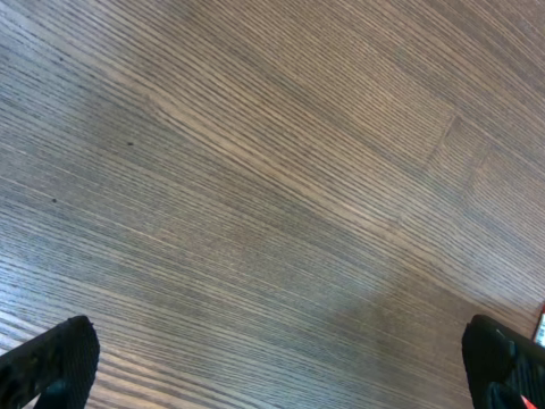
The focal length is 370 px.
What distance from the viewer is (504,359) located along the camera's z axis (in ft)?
0.252

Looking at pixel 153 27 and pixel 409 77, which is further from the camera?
pixel 409 77

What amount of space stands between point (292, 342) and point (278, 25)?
7.34 inches

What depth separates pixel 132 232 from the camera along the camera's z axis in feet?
0.645

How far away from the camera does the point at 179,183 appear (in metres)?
0.199

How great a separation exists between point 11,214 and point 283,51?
0.161 m

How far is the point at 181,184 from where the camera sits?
0.199m

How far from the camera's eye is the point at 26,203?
182mm

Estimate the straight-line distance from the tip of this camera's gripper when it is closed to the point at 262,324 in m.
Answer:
0.134

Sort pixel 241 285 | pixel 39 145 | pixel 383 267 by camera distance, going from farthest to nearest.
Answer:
pixel 383 267, pixel 241 285, pixel 39 145

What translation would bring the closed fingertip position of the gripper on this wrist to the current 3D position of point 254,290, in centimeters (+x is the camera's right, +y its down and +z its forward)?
(-1.2, 1.7, 12.4)

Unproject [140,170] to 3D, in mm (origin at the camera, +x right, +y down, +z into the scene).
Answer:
(-68, -17, 193)

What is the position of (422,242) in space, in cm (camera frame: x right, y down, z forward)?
(10.1, 2.6, 24.4)

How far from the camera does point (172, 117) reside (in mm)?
193

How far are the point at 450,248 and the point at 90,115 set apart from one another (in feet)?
0.772

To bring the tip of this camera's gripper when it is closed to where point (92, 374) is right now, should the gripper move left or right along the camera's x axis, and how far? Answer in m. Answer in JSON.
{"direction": "left", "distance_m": 0.048}

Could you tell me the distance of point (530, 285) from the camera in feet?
0.904

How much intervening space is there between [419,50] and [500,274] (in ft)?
0.562

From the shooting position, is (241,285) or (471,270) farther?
(471,270)

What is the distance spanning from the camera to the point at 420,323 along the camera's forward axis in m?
0.254

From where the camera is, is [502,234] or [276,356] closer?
[276,356]

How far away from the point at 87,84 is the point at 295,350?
190 millimetres

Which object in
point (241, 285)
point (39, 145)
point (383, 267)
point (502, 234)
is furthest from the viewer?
point (502, 234)

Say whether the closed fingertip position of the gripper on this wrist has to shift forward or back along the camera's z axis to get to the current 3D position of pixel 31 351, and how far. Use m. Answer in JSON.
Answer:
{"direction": "back", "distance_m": 0.021}

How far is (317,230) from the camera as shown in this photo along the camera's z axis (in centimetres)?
22.3

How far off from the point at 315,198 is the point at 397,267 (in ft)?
0.253

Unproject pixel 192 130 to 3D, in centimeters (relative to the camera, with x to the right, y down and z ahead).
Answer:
(-4.2, -3.9, 19.6)
